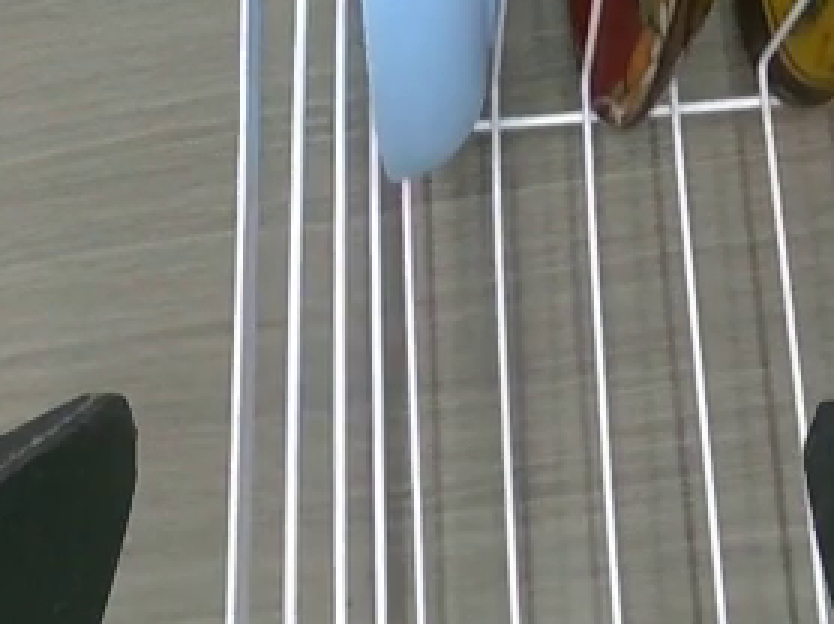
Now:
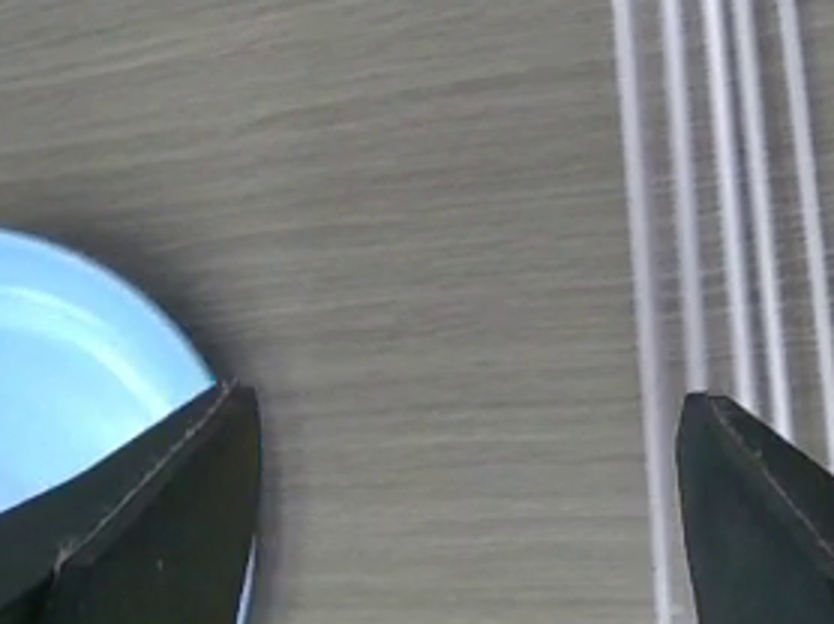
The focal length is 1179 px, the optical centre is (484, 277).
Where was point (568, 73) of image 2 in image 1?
[275, 321]
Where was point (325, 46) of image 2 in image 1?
[68, 294]
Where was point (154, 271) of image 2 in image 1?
out of view
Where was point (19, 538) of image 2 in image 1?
on the gripper
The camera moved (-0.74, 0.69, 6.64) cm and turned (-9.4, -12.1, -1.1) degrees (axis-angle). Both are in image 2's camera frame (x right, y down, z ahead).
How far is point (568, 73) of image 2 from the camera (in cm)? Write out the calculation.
In image 1: (275, 321)
Lens distortion: small
Corrected for the turn = (275, 321) rotated by (9.4, 12.1, 1.1) degrees = (527, 125)
Parallax in y = 125 − 73 = 52 px
Pixels from centre = 125 − 277 = -152 px
Depth = (focal length × move down − pixels from centre × move ahead) ÷ parallax = (1179 × 0.69 − (-152) × 6.64) ÷ 52 = (813.51 − (-1009.28)) ÷ 52 = 1822.79 ÷ 52 = 35.1 cm
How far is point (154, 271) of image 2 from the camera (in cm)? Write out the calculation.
In image 1: out of view, so can't triangulate
Estimated depth ≈ 38.9 cm
